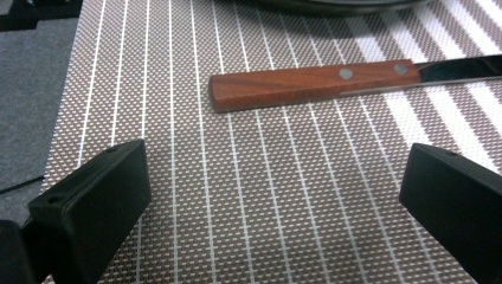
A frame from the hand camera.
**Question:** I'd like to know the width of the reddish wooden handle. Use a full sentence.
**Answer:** The breadth of the reddish wooden handle is about 15 mm.

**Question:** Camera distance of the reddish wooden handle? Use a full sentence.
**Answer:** The reddish wooden handle sits 111 mm from the camera.

